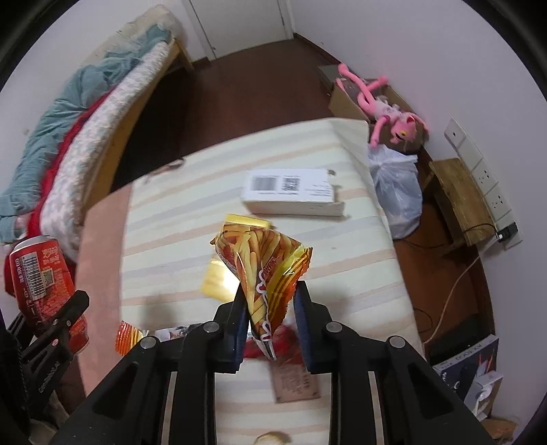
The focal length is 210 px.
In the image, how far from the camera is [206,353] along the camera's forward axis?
0.061 m

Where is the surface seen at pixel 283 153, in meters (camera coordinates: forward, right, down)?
(0.281, 0.017, -0.111)

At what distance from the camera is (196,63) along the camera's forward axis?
1654 millimetres

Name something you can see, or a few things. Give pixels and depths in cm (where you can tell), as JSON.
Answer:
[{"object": "white plastic bag", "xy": [396, 192], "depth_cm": 55.8}, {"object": "orange wrapper", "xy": [128, 337]}, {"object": "striped tablecloth", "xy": [191, 205], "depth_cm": 29.1}, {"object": "pink plush toy", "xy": [386, 113], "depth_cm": 55.5}, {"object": "white barcoded box", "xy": [290, 192], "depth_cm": 21.2}]

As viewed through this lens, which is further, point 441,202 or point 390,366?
point 441,202

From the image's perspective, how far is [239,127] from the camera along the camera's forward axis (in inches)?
44.37

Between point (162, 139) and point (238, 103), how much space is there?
605 mm

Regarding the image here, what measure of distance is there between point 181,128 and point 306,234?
4.771 feet

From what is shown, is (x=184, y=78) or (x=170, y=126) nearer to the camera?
(x=170, y=126)

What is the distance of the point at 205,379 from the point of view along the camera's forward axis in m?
0.049

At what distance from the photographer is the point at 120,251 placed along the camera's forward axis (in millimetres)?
297

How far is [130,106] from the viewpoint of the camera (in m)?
0.608

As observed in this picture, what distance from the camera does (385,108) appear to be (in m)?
0.570

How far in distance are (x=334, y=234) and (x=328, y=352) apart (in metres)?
0.170

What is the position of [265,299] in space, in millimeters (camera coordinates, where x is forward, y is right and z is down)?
(95, -2, 31)

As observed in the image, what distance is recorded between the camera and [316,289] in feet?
0.682

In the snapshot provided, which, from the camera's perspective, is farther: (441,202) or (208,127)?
(208,127)

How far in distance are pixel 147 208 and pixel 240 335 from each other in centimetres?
32.6
